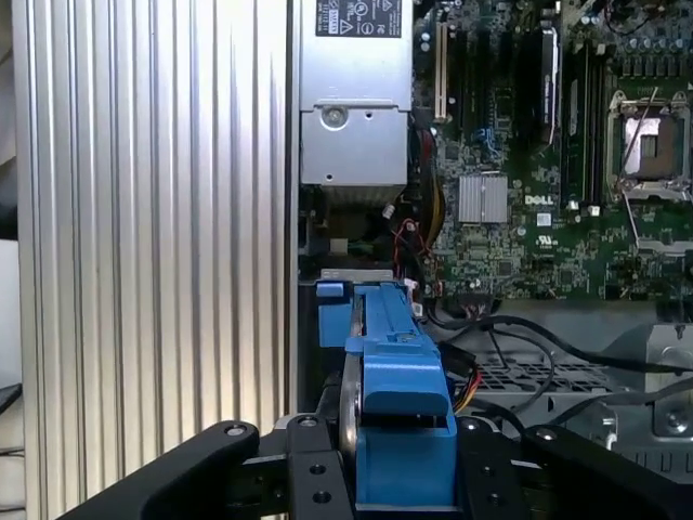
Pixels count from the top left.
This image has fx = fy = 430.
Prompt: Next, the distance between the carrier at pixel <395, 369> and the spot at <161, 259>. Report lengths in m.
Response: about 0.374 m

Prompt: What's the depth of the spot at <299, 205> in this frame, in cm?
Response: about 25.9 cm

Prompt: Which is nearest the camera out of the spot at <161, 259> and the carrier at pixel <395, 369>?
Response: the carrier at pixel <395, 369>

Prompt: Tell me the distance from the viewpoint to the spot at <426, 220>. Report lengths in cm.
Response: about 34.2 cm

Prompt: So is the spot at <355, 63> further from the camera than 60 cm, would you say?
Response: no

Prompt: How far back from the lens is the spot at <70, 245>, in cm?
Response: about 42.3 cm

